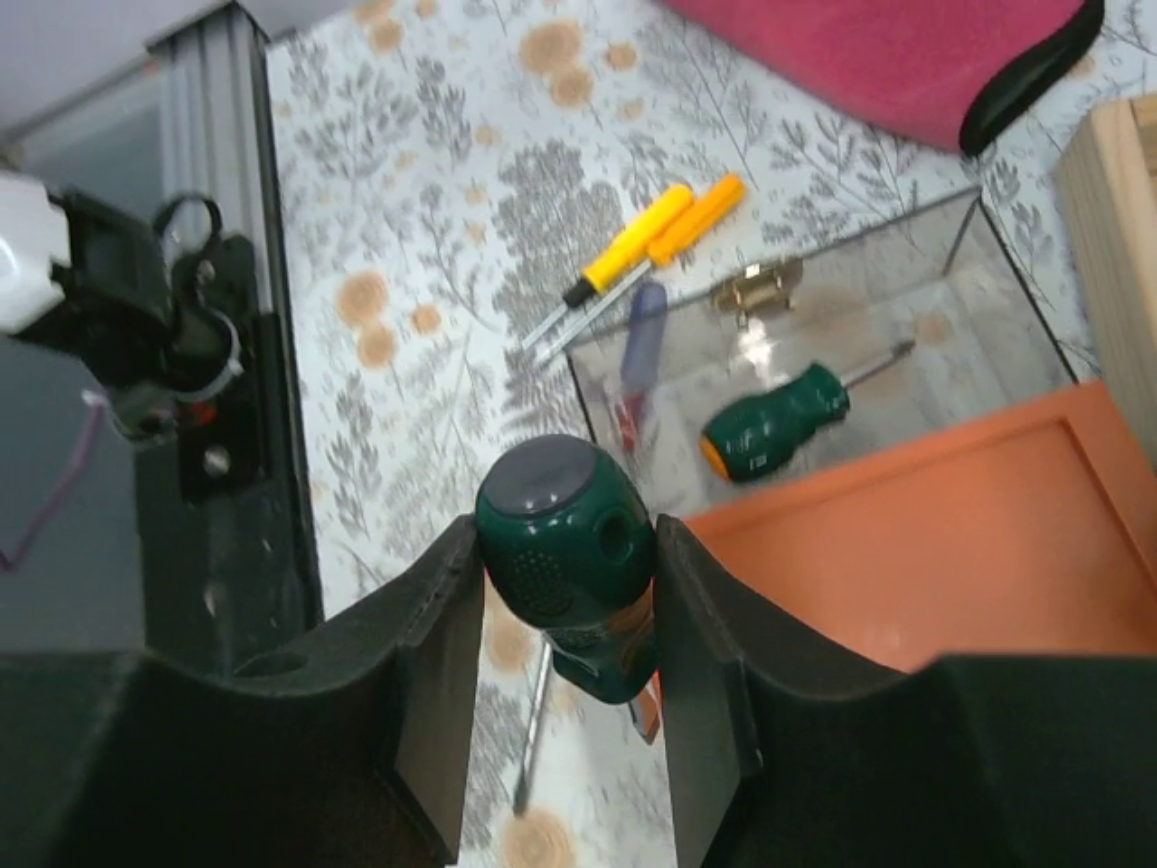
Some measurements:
<question>From where this photo was taken, how far away is the green-handled screwdriver at 563,543?</question>
<answer>12.7 cm</answer>
<question>Hey, how wide's the green-handled screwdriver at 563,543?</question>
<answer>3.2 cm</answer>
